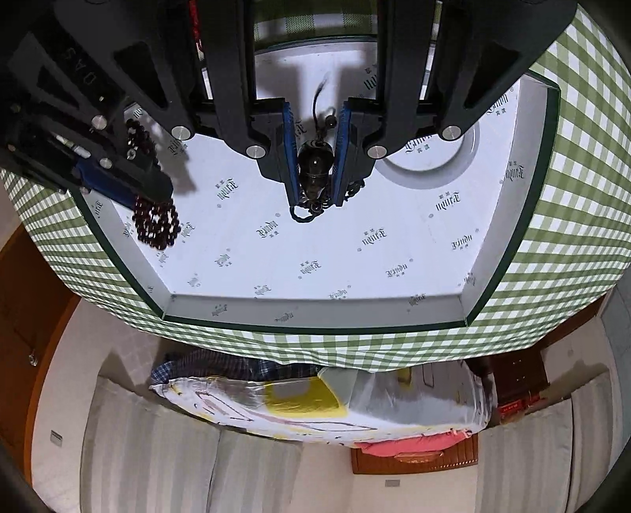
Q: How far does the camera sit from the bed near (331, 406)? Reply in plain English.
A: Close to 38.8 cm.
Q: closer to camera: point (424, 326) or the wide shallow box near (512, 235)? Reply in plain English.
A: The wide shallow box near (512, 235).
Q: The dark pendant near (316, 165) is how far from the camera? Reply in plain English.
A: 10.9 cm from the camera.
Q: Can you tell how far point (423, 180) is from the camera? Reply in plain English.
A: 13.0 cm, roughly.
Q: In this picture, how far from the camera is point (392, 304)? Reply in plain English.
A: Depth: 21.9 cm.
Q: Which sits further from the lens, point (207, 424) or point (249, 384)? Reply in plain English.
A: Point (207, 424) is the farther one.
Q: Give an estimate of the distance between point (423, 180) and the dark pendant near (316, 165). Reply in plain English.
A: Around 6.8 cm, point to point.
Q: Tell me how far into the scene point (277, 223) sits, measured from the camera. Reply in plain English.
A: About 17.3 cm from the camera.
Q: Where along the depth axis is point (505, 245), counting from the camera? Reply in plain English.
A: Roughly 13.2 cm.
